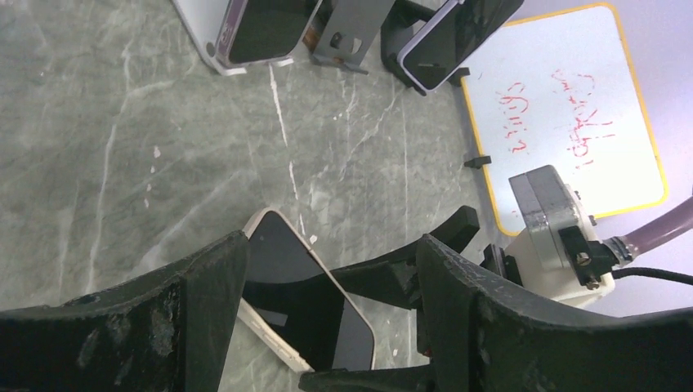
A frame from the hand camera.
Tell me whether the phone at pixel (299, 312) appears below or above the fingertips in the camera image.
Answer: Below
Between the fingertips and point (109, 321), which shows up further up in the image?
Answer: The fingertips
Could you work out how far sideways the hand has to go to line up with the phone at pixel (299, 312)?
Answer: Left by 2.3 centimetres
